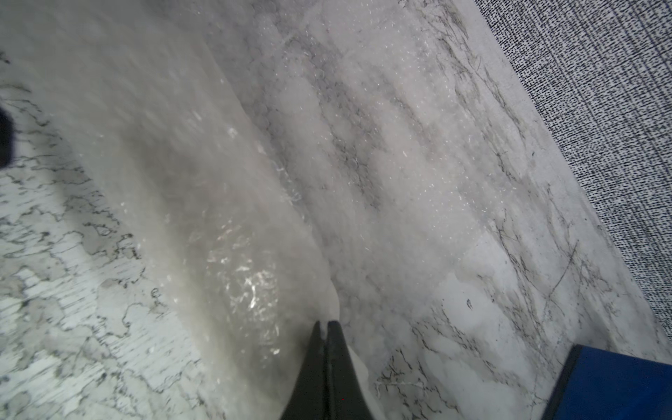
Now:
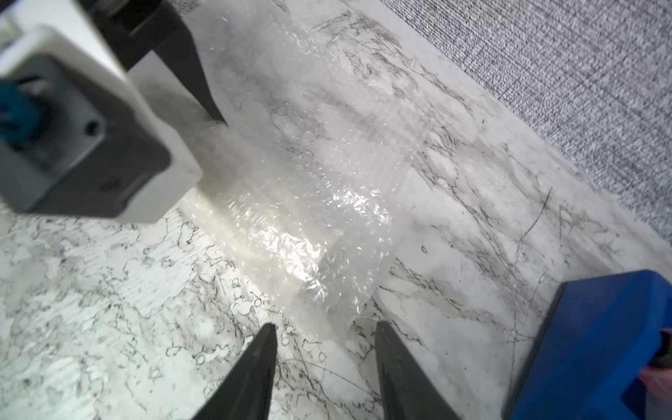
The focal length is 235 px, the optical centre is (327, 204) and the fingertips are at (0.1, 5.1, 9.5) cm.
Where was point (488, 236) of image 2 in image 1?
[524, 290]
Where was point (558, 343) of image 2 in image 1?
[575, 412]
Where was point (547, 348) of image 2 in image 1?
[564, 415]
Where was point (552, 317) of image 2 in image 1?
[566, 383]
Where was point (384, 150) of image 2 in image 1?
[441, 175]
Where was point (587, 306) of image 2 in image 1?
[598, 382]
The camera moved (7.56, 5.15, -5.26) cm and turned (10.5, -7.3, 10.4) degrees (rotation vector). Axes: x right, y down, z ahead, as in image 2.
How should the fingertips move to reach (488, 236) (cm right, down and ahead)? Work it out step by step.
Same point in image 1: (524, 290)
Lens distortion: small
Without the rotation = (524, 290) rotated by (-10.5, 7.3, -10.4) degrees = (622, 309)
Parallax in x = 622 - 488 = 134 px
Pixels from centre = 622 - 327 = 295 px
Depth = (focal length × move right - pixels from centre × move ahead) / parallax = (235 × 7.56 - 295 × (-5.26)) / 134 = (1776.6 - (-1551.7)) / 134 = 3328.3 / 134 = 24.8 cm
Right of the camera ≈ 17.0 cm
Down from the camera ≈ 3.2 cm
From the fingertips = (right, down, depth) - fingertips = (17.0, 3.2, 24.8) - (0.1, 5.1, 9.5) = (16.9, -1.9, 15.3) cm
Would the fingertips close on that exact spot? no
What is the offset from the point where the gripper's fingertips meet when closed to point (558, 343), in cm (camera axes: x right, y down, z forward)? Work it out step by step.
Same point in image 1: (575, 412)
Lens distortion: small
Without the rotation = (575, 412) rotated by (-10.5, 7.3, -10.4) degrees = (777, 485)
Parallax in x = 777 - 558 = 219 px
Pixels from centre = 777 - 327 = 450 px
Depth = (focal length × move right - pixels from centre × move ahead) / parallax = (235 × 7.56 - 450 × (-5.26)) / 219 = (1776.6 - (-2367)) / 219 = 4143.6 / 219 = 18.9 cm
Right of the camera ≈ 18.7 cm
Down from the camera ≈ 10.5 cm
From the fingertips = (right, down, depth) - fingertips = (18.7, 10.5, 18.9) - (0.1, 5.1, 9.5) = (18.6, 5.4, 9.4) cm
Would the fingertips close on that exact spot? no
